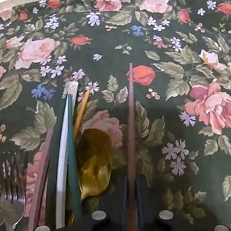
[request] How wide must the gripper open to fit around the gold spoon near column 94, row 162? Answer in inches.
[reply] Something like 1.0 inches.
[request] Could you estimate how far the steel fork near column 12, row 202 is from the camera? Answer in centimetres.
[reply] About 11.4 centimetres from the camera.
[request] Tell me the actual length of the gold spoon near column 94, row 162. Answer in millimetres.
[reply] 49 millimetres end to end.
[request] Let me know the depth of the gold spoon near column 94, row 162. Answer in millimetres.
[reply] Estimated at 123 millimetres.
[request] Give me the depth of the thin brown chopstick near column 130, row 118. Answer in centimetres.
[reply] The thin brown chopstick near column 130, row 118 sits about 14.6 centimetres away.
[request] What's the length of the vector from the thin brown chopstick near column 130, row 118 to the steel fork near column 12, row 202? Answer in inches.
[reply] It's about 4.8 inches.
